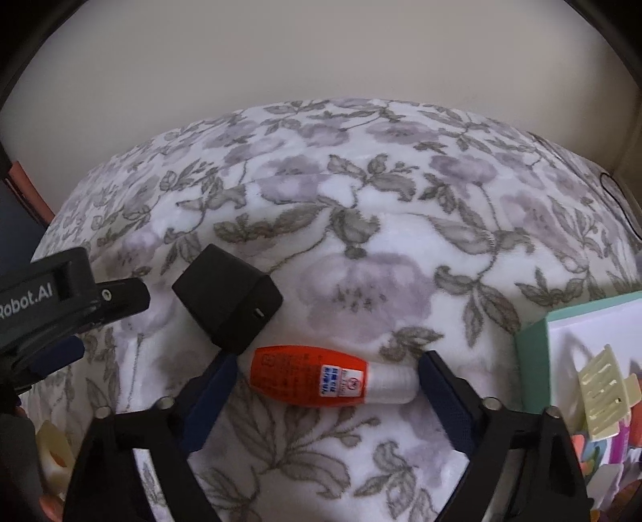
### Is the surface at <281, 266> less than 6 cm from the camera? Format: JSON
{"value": false}

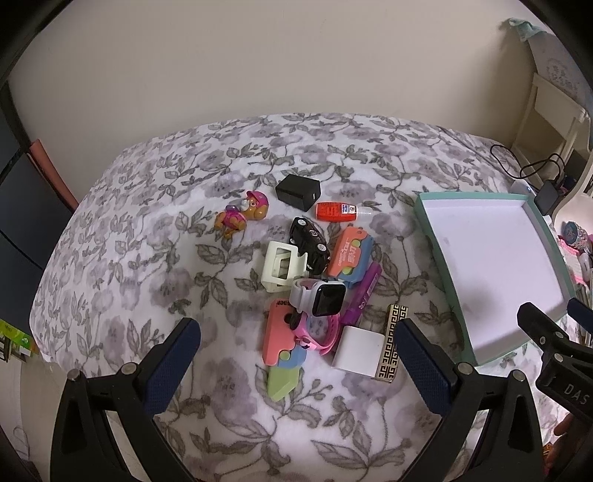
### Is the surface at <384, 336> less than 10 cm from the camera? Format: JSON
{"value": false}

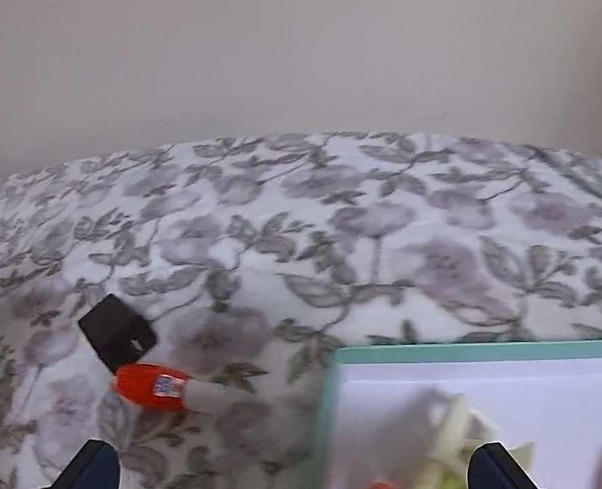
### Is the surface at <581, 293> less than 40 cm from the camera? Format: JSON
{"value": true}

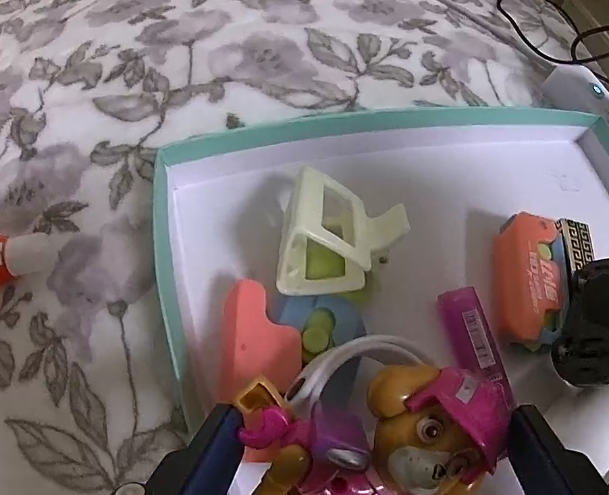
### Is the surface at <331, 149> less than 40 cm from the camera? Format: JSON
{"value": true}

